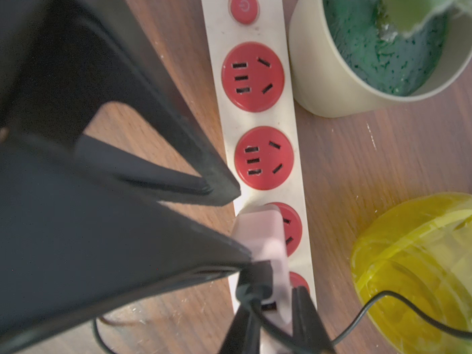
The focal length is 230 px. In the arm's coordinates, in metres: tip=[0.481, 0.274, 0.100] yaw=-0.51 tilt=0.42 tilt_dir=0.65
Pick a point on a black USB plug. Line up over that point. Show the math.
Black USB plug: pixel (257, 278)
Where the gripper would land: (266, 301)
Offset right in the image ≈ -0.005 m
Offset up in the image ≈ 0.015 m
Image right, in the arm's axes = (cos(yaw), sin(yaw)) = (cos(-0.51), sin(-0.51)) = (0.873, -0.488)
Image up, in the arm's axes = (-sin(yaw), cos(yaw)) = (0.488, 0.873)
Move = offset right × image right + offset up × image up = -0.005 × (0.873, -0.488) + 0.015 × (0.488, 0.873) = (0.003, 0.016) m
Goal = tip + move = (0.481, 0.274) + (0.003, 0.016) = (0.484, 0.290) m
Distance to move = √(0.003² + 0.016²) = 0.016 m
Lined up before moving (within 0.02 m)? 0.016 < 0.02, so yes
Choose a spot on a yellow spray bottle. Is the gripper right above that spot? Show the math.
Yellow spray bottle: pixel (441, 284)
Where the gripper would land: (266, 301)
Offset right in the image ≈ 0.090 m
Offset up in the image ≈ -0.003 m
Image right, in the arm's axes = (cos(yaw), sin(yaw)) = (cos(-0.51), sin(-0.51)) = (0.873, -0.488)
Image up, in the arm's axes = (-sin(yaw), cos(yaw)) = (0.488, 0.873)
Move = offset right × image right + offset up × image up = 0.090 × (0.873, -0.488) + (-0.003) × (0.488, 0.873) = (0.077, -0.047) m
Goal = tip + move = (0.481, 0.274) + (0.077, -0.047) = (0.558, 0.227) m
Distance to move = √(0.077² + (-0.047)²) = 0.090 m
Lined up (within 0.02 m)? 0.090 ≥ 0.02, so no
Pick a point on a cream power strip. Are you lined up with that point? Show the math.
Cream power strip: pixel (214, 31)
Where the gripper would land: (266, 301)
Offset right in the image ≈ -0.022 m
Offset up in the image ≈ 0.122 m
Image right, in the arm's axes = (cos(yaw), sin(yaw)) = (cos(-0.51), sin(-0.51)) = (0.873, -0.488)
Image up, in the arm's axes = (-sin(yaw), cos(yaw)) = (0.488, 0.873)
Move = offset right × image right + offset up × image up = -0.022 × (0.873, -0.488) + 0.122 × (0.488, 0.873) = (0.040, 0.117) m
Goal = tip + move = (0.481, 0.274) + (0.040, 0.117) = (0.521, 0.391) m
Distance to move = √(0.040² + 0.117²) = 0.124 m
Lined up (within 0.02 m)? 0.124 ≥ 0.02, so no
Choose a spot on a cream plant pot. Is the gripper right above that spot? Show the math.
Cream plant pot: pixel (319, 88)
Where the gripper would land: (266, 301)
Offset right in the image ≈ 0.037 m
Offset up in the image ≈ 0.093 m
Image right, in the arm's axes = (cos(yaw), sin(yaw)) = (cos(-0.51), sin(-0.51)) = (0.873, -0.488)
Image up, in the arm's axes = (-sin(yaw), cos(yaw)) = (0.488, 0.873)
Move = offset right × image right + offset up × image up = 0.037 × (0.873, -0.488) + 0.093 × (0.488, 0.873) = (0.078, 0.063) m
Goal = tip + move = (0.481, 0.274) + (0.078, 0.063) = (0.559, 0.337) m
Distance to move = √(0.078² + 0.063²) = 0.100 m
Lined up (within 0.02 m)? 0.100 ≥ 0.02, so no
